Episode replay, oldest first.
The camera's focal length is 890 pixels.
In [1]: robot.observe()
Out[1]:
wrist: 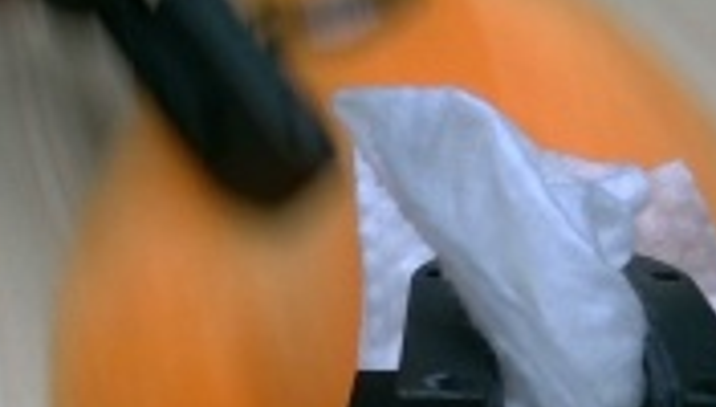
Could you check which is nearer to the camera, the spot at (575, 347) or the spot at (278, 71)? spot at (575, 347)
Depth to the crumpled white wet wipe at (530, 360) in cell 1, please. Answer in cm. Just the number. 7.8
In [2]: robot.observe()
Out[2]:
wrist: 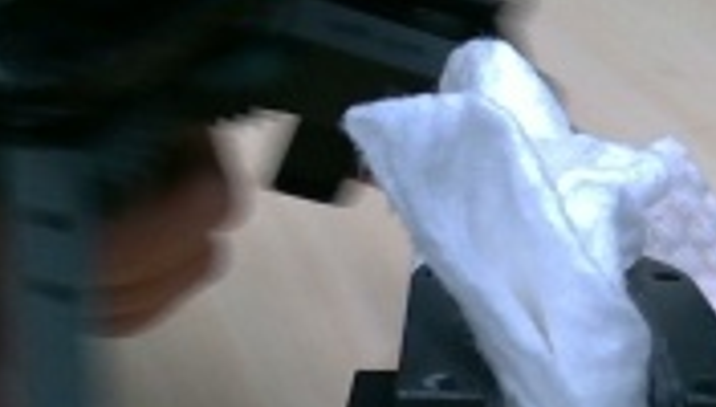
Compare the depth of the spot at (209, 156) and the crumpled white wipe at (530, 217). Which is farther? spot at (209, 156)
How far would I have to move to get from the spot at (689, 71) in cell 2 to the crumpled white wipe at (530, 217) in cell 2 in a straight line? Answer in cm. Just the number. 35.6
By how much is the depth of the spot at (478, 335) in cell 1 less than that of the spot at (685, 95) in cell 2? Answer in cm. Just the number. 30.3
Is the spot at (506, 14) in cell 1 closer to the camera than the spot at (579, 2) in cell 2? yes
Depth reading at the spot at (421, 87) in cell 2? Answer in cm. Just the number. 15.1
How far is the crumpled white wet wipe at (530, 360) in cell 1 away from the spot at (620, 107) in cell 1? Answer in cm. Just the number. 5.2
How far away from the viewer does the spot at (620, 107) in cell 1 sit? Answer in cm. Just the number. 11.7
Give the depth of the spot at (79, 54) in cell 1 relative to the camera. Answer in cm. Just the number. 29.4
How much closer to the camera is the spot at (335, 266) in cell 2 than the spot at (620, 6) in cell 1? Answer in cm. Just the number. 4.6
